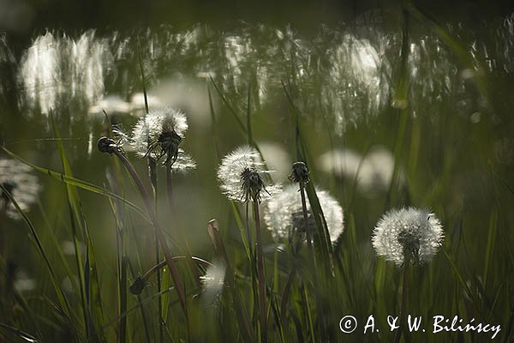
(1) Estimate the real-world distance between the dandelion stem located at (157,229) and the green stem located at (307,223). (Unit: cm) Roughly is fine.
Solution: That's roughly 8 centimetres.
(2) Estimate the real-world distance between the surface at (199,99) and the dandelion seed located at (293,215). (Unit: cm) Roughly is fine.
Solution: That's roughly 19 centimetres.
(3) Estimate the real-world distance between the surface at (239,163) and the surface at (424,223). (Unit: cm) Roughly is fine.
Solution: That's roughly 11 centimetres.
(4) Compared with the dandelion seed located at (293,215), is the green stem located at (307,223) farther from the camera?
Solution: no
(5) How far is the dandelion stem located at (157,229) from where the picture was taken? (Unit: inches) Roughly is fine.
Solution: 21 inches from the camera.
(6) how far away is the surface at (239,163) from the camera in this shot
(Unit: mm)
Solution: It's about 571 millimetres away.
